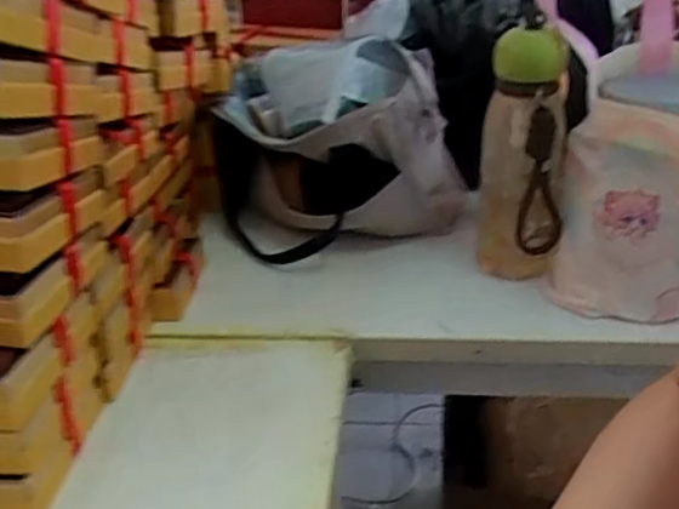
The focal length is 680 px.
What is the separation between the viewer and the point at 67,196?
429 mm

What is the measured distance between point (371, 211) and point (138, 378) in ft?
0.912

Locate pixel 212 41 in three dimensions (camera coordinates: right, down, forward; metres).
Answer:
(-0.136, -0.228, 0.732)

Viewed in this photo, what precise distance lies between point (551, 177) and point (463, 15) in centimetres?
23.6

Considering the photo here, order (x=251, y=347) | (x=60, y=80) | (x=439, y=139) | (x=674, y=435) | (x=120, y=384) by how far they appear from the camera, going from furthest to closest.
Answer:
1. (x=439, y=139)
2. (x=251, y=347)
3. (x=120, y=384)
4. (x=60, y=80)
5. (x=674, y=435)

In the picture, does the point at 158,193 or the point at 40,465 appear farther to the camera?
the point at 158,193

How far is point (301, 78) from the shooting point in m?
0.752

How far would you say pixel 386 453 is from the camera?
1.461 m

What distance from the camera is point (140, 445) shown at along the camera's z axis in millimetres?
474

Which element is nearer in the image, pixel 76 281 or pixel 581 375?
pixel 76 281

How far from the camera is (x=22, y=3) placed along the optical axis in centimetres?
39.3

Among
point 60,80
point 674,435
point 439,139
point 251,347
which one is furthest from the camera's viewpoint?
point 439,139

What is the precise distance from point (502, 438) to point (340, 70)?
586mm

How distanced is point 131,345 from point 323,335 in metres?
0.157

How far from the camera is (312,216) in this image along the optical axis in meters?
0.682

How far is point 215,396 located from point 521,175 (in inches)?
13.36

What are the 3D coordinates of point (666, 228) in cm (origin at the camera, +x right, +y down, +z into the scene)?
(25.4, -2.0, 52.9)

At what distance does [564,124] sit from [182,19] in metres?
0.375

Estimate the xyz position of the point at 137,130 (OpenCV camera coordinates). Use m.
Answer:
(-0.163, -0.100, 0.551)

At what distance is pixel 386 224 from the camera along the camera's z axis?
70.2 cm

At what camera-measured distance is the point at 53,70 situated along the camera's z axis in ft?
1.415

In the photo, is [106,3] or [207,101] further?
[207,101]

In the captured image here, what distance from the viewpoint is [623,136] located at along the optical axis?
52.4 centimetres
